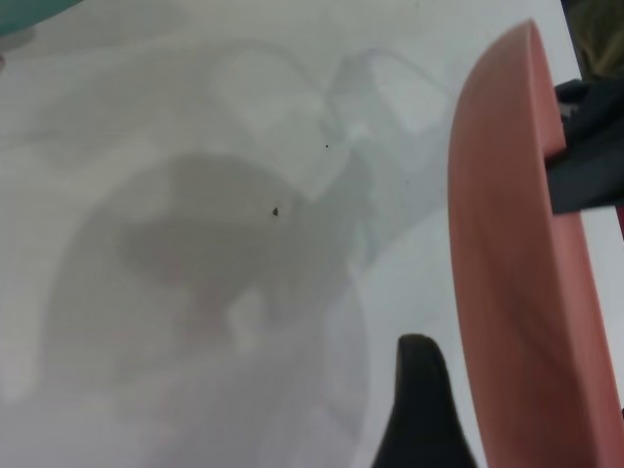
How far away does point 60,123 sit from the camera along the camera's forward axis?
0.295 m

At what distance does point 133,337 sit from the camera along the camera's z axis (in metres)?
0.297

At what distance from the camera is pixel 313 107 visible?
41.1 centimetres

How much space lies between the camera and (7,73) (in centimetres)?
28.4

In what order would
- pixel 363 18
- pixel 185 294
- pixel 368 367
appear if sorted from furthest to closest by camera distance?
pixel 363 18, pixel 368 367, pixel 185 294

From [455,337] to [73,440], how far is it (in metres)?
0.282

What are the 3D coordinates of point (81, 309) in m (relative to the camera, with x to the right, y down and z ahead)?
(-0.102, 0.034, 0.284)

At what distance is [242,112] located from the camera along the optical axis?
370 millimetres

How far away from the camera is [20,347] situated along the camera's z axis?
0.865 ft

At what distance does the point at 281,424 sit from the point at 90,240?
0.140m

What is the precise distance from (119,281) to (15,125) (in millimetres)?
82

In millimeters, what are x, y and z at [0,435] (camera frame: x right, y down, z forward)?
(-123, 80, 252)

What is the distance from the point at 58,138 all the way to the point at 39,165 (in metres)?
0.016

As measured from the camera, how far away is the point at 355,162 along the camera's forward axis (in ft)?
1.406

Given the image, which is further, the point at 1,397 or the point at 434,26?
the point at 434,26

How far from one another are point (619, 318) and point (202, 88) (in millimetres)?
533

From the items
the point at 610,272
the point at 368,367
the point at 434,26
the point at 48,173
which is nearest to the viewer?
the point at 48,173

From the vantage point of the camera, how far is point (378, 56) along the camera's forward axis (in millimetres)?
467

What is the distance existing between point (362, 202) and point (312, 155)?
0.051 metres

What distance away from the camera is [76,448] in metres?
0.270

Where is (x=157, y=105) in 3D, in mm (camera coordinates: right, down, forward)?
(-81, -67, 332)

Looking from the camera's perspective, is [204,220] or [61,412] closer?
[61,412]

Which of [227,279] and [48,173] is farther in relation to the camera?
[227,279]
